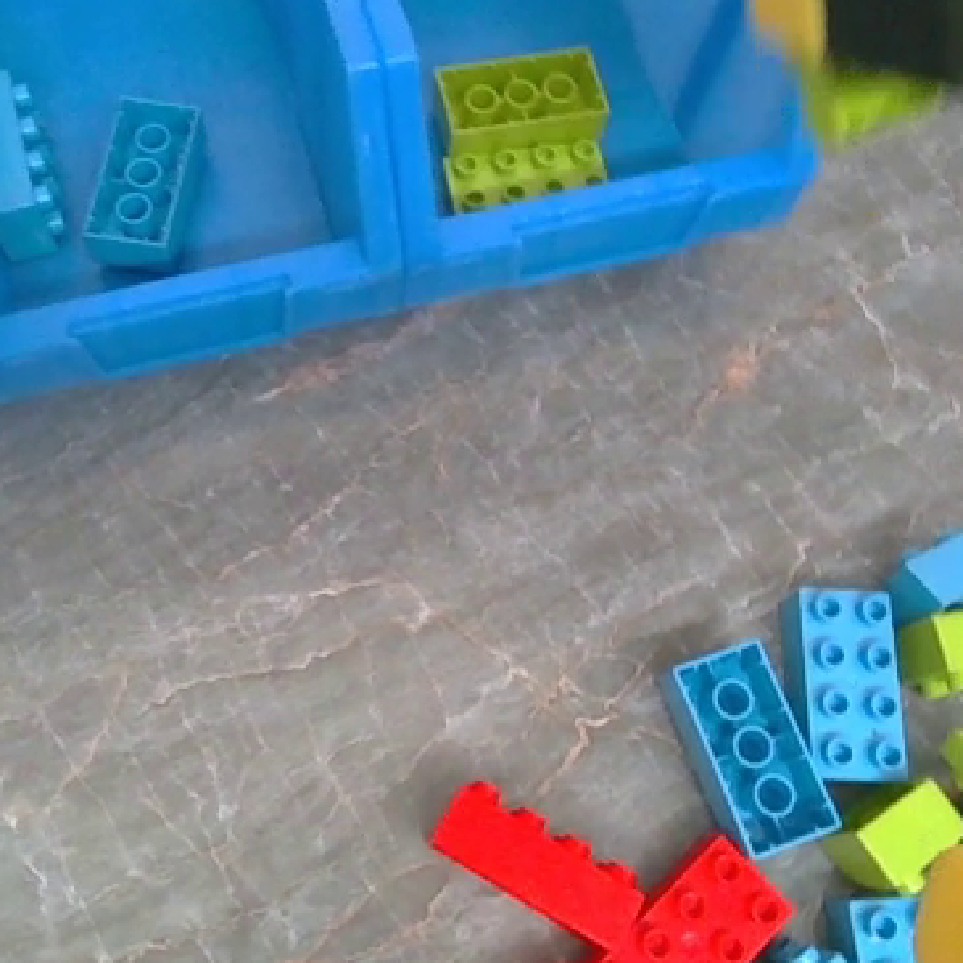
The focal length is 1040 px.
Taking the gripper as zero, is the light blue lego located at (732, 718)'s sideways error toward the camera's right or left? Return JSON.
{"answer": "right"}
Sliding the light blue lego located at (732, 718) straight sideways out of the frame, which way is the shorter trip, right or left? Return JSON.
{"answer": "right"}
